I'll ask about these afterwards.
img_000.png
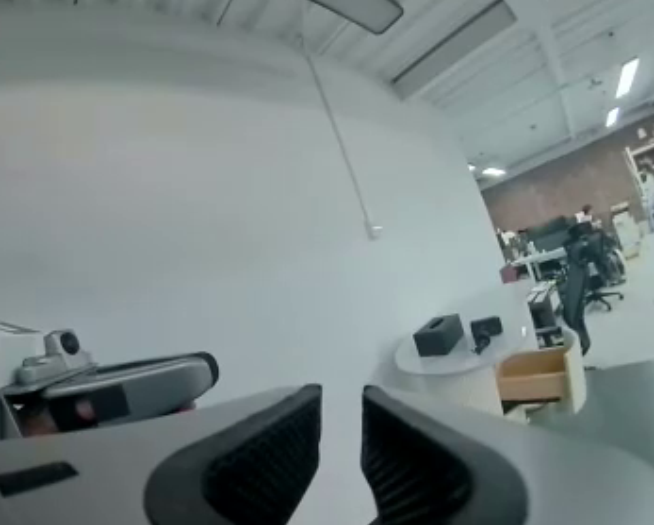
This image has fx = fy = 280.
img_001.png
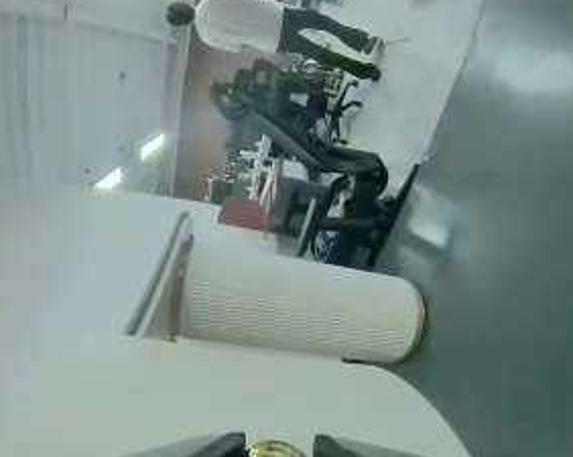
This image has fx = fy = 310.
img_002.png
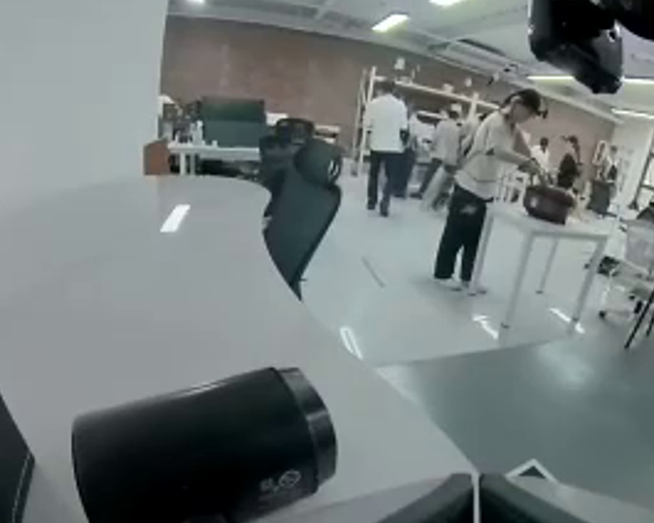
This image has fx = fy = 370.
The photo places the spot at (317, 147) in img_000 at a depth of 135.2 centimeters.
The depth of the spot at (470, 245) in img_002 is 269.2 centimeters.
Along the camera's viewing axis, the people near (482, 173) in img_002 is 244.8 centimeters out.
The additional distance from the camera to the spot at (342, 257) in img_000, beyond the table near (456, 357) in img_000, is 34.2 centimeters.
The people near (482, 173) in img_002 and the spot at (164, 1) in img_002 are 213.0 centimeters apart.
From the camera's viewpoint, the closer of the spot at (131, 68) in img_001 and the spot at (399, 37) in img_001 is the spot at (399, 37) in img_001.
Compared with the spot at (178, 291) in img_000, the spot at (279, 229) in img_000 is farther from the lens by 28.6 centimeters.
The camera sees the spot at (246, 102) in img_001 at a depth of 114.6 centimeters.
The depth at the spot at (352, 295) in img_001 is 81.5 centimeters.
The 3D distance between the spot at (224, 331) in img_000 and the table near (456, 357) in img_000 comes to 78.5 centimeters.
